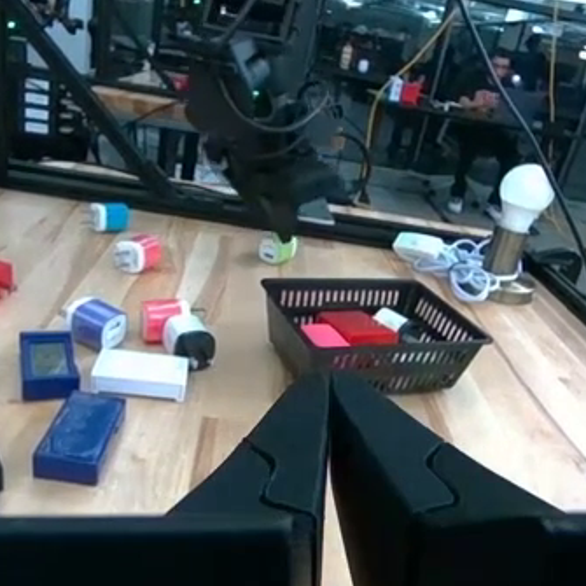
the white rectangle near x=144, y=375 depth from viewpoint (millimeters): 382
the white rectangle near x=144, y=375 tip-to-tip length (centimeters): 6.0
